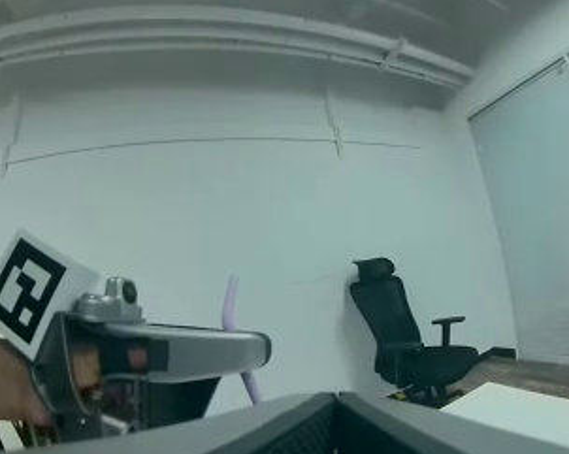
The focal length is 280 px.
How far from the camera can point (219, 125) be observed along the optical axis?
2083 mm

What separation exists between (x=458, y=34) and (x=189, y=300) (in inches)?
134.81

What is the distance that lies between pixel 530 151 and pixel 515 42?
3.272 feet

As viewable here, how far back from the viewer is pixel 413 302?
6.628ft

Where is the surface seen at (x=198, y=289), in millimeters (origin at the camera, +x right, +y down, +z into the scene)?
(-538, 375, 1755)

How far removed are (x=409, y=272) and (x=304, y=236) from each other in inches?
35.52

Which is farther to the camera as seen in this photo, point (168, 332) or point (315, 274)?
point (315, 274)

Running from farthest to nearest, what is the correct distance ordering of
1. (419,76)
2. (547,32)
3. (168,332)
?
(419,76)
(547,32)
(168,332)

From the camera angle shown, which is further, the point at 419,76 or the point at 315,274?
the point at 419,76

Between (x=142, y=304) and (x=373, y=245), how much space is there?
5.353 ft

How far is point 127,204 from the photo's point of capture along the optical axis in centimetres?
179.5

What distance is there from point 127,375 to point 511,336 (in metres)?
2.88

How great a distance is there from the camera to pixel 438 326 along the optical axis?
2.01 m

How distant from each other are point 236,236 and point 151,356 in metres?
1.75

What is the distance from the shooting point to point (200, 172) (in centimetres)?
195.7

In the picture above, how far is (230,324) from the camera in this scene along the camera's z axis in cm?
20.8

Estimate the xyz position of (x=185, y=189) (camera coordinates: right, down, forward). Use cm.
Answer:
(-65.3, -25.1, 190.2)

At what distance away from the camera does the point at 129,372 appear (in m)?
0.16

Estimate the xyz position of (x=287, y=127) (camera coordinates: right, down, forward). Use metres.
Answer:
(0.007, -0.775, 2.205)

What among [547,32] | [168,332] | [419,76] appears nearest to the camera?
[168,332]

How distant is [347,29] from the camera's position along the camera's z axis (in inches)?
72.28

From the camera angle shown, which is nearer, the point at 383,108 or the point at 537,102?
the point at 537,102

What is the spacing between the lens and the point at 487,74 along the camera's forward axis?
2.10m
